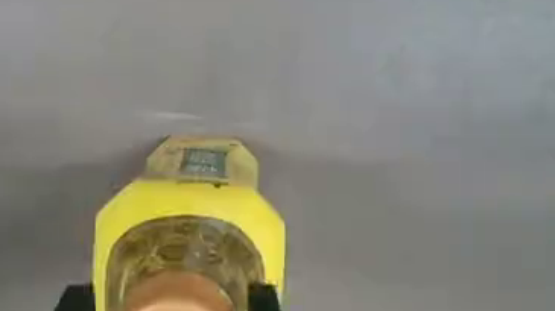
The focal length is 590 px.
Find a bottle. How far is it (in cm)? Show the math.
Position in the image: (190, 234)
Opposite edges: (95, 275), (282, 281)
Span in pixels = √((282 - 95)² + (281 - 275)²) = 187 px
Actual span ≈ 5.4 cm
Depth = focal length · actual span / span in pixels = 590 · 5.4 / 187 = 17.0 cm
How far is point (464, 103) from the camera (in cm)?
34.0
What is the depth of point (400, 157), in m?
0.342
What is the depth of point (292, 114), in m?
0.341
